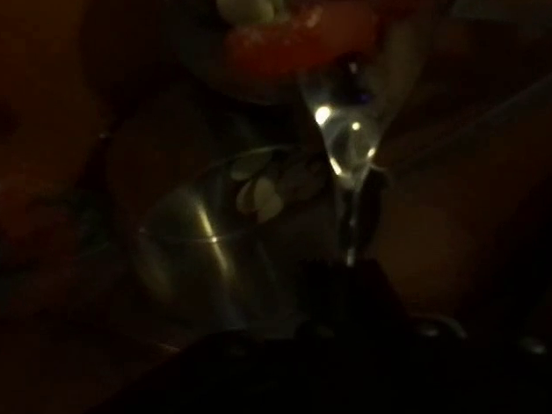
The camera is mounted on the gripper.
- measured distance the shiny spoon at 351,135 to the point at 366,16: 2.5cm
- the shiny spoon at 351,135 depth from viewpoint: 14.2cm
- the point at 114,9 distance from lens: 17.2cm
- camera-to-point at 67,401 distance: 27.4cm
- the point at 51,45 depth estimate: 17.6cm
